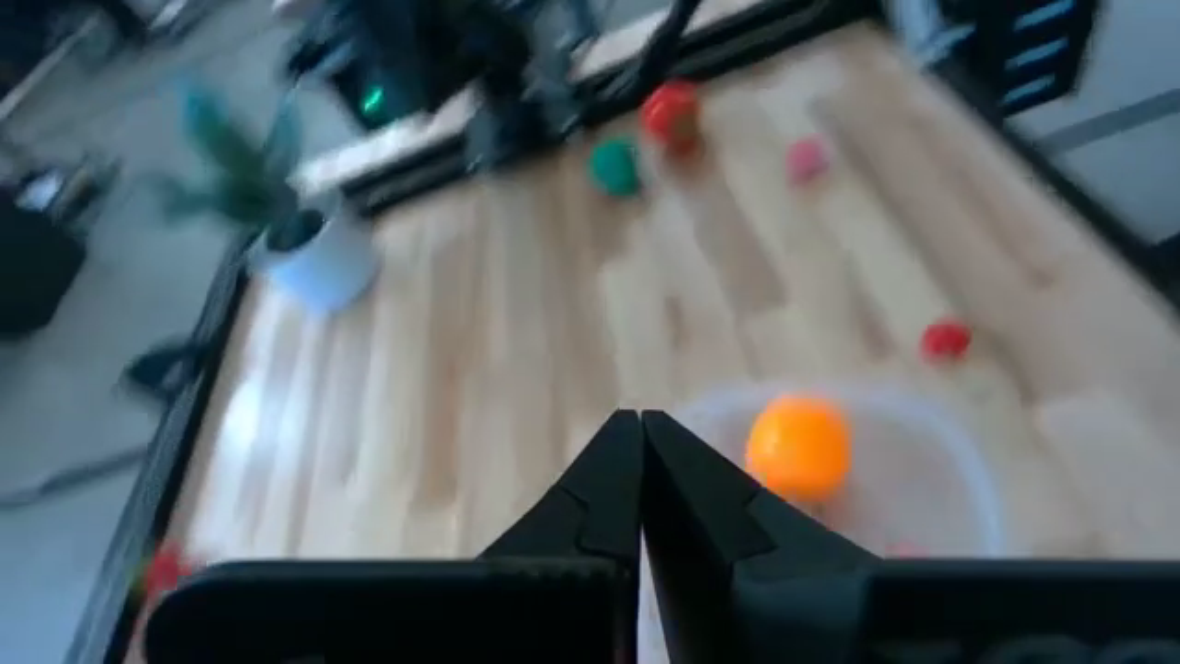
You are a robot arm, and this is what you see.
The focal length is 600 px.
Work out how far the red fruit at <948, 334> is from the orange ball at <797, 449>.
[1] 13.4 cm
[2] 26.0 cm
[1] 13.4 cm
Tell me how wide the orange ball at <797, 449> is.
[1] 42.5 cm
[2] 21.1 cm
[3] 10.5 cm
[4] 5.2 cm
[4] 5.2 cm
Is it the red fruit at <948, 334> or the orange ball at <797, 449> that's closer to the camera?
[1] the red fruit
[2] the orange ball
[2] the orange ball
